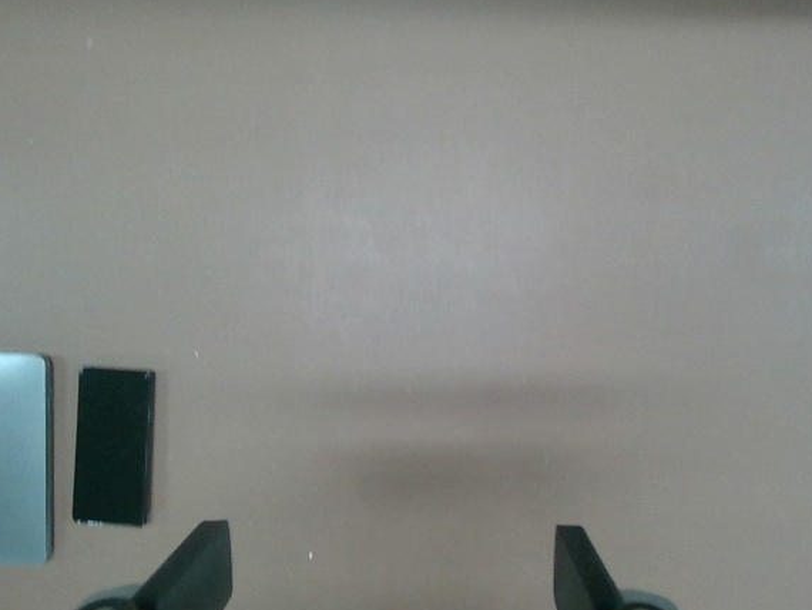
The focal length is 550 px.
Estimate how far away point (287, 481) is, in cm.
55.5
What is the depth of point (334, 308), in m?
0.545
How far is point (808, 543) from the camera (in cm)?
56.5
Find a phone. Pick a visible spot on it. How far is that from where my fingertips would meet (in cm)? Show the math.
Where the fingertips would meet: pixel (398, 537), depth ~ 16.4 cm
Phone: pixel (116, 446), depth ~ 54.3 cm
Ahead = object depth - fingertip depth = 54.3 - 16.4 = 37.9 cm
Right of the fingertips ~ -30.6 cm
Down from the fingertips ~ 4.9 cm
Distance = sqrt(ahead**2 + right**2 + down**2) = sqrt(37.9**2 + (-30.6)**2 + 4.9**2) = 49.0 cm
